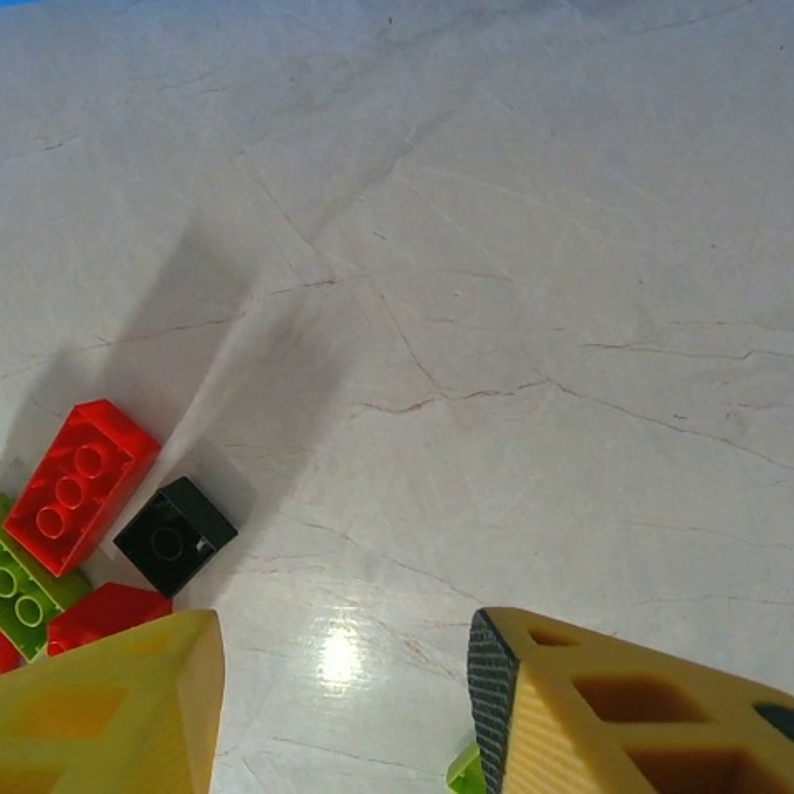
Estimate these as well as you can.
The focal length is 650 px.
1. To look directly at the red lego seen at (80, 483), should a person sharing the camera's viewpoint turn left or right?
Left
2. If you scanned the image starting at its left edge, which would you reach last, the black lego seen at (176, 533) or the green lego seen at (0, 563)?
The black lego
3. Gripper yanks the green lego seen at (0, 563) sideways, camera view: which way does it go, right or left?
Right
